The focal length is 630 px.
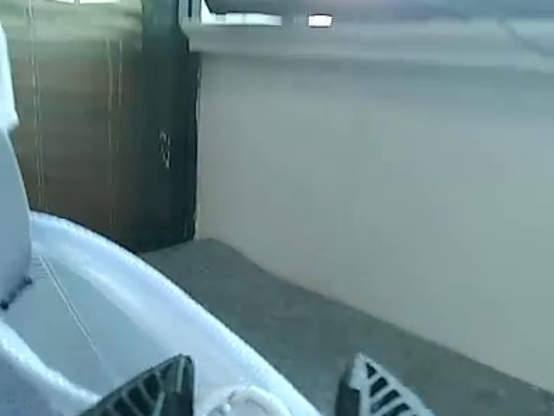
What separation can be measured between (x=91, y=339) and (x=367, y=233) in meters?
0.44

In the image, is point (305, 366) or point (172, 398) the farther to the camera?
point (305, 366)

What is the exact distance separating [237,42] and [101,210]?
26.0 cm

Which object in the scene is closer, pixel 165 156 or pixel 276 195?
pixel 276 195

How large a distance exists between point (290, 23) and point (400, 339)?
0.31 meters

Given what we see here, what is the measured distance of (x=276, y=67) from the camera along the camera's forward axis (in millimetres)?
670

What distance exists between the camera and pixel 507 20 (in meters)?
0.45

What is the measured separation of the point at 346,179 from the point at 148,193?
0.29 meters

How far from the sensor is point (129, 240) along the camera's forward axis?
795 mm

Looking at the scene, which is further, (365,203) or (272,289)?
(272,289)

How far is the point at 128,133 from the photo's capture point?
76.2 cm

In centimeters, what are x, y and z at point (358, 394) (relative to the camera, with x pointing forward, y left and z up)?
(11.2, -1.5, -3.3)

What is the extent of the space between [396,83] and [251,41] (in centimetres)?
17.0

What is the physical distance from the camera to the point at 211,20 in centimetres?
69.2

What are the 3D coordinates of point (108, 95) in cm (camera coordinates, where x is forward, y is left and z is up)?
(73.7, 19.6, 13.0)

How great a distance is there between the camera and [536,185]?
48.1cm

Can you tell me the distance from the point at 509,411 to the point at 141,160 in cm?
51.1

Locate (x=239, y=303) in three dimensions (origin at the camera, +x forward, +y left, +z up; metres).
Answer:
(0.618, 0.037, -0.094)

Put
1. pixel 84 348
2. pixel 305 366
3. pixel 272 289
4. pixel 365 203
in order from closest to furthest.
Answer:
1. pixel 84 348
2. pixel 305 366
3. pixel 365 203
4. pixel 272 289

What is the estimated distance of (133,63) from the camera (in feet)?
2.46

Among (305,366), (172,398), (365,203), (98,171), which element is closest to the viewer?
(172,398)

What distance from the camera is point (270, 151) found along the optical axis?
691 mm

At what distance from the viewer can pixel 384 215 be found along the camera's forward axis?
588 millimetres
